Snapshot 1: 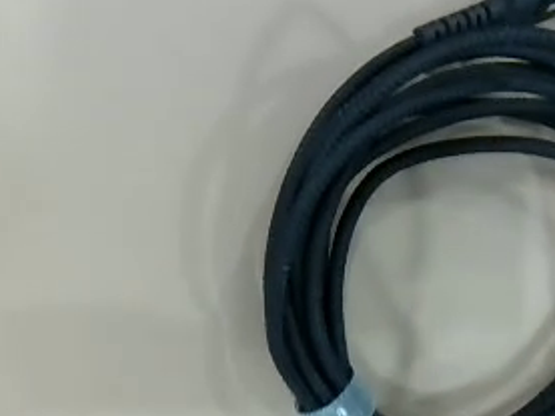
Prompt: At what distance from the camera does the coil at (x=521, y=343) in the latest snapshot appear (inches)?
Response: 7.7 inches.

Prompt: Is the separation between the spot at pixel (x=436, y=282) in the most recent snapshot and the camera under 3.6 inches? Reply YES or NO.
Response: NO.

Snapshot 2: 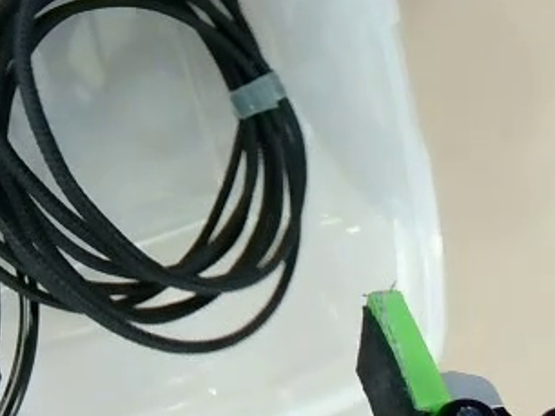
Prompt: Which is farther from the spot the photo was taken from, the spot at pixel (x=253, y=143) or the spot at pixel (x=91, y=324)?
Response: The spot at pixel (x=91, y=324).

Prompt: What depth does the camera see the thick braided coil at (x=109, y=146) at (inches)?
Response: 10.2 inches.

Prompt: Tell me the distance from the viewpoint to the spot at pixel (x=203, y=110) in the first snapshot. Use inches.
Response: 7.2 inches.

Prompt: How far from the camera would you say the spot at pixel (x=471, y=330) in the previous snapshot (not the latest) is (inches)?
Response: 7.7 inches.

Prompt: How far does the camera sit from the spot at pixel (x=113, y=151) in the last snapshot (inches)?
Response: 10.3 inches.

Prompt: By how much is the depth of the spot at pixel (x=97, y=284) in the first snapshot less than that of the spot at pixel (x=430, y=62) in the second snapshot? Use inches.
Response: 3.9 inches.

